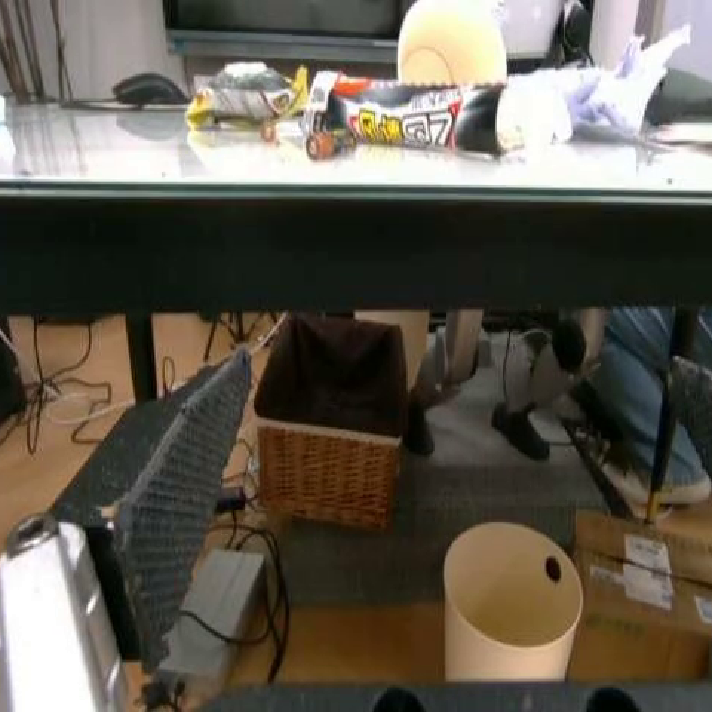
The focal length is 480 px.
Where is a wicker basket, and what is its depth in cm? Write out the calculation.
Pixel: (319, 473)
Opposite edges: (259, 465), (395, 484)
Size in pixels = √((395 − 259)² + (484 − 465)²) = 137 px
True size ≈ 29.6 cm
Distance = focal length × true size / size in pixels = 480 × 29.6 / 137 = 103.7 cm
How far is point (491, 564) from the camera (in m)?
0.91
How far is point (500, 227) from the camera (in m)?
0.22
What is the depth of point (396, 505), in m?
1.17
